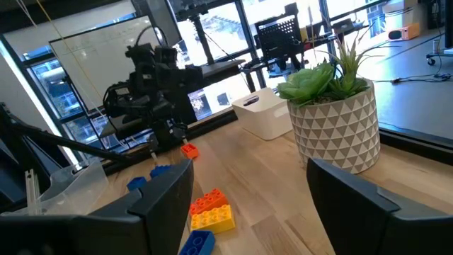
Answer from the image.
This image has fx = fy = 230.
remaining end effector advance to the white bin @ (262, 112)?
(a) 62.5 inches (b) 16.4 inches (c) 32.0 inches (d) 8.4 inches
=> b
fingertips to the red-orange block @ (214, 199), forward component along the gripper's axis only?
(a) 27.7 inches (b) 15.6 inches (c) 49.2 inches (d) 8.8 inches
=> d
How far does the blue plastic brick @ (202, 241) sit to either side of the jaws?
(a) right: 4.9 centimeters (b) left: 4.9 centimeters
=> b
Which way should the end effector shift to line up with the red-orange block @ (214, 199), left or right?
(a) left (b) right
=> a
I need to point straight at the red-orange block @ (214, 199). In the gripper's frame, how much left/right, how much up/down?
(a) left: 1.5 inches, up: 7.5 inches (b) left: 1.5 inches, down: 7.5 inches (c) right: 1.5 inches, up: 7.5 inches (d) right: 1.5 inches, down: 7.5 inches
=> b
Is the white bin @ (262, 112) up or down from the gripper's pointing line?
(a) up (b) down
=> b
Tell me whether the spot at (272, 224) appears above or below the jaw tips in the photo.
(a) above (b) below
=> b
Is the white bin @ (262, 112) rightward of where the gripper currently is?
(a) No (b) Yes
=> b
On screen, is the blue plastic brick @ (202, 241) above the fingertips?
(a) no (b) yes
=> a
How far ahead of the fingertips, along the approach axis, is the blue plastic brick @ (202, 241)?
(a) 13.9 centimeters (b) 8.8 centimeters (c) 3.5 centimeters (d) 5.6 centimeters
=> a
